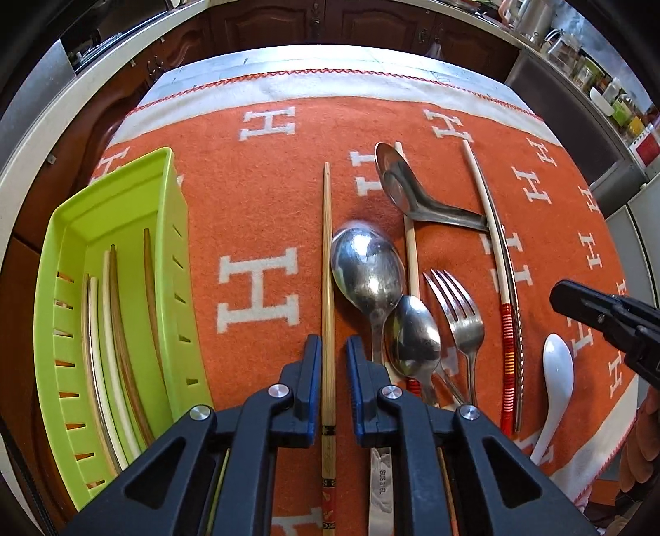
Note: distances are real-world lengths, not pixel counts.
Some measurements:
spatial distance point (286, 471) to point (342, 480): 3.0 centimetres
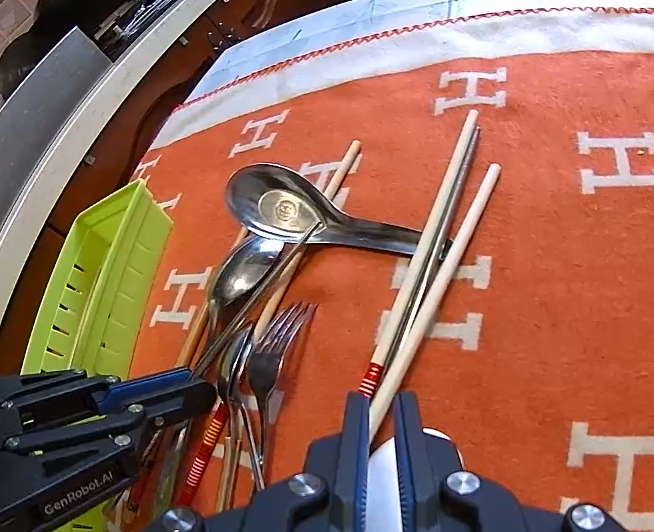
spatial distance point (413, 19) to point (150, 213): 28.6 centimetres
